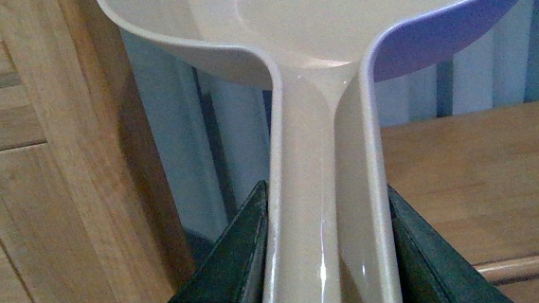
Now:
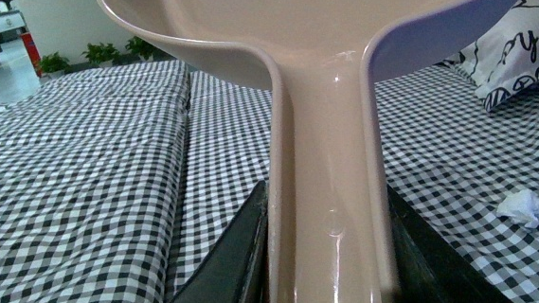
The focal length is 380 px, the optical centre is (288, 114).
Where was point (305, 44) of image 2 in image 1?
[305, 52]
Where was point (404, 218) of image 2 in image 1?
on the gripper
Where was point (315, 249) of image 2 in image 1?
[313, 243]
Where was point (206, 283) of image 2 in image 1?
on the gripper
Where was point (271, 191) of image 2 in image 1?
moved
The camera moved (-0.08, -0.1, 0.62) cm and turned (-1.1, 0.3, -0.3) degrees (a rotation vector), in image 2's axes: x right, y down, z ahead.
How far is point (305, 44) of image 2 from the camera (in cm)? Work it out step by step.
In image 1: (305, 52)
Lens distortion: small
Without the rotation = (305, 52) rotated by (1.1, -0.3, 0.3) degrees = (303, 45)
Shift in x = 303 - 305 = -2 px, too small to triangulate
Depth by eye ≈ 17.5 cm
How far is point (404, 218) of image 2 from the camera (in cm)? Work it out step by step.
In image 1: it moves with the camera, so can't triangulate
Depth by eye ≈ 8.3 cm
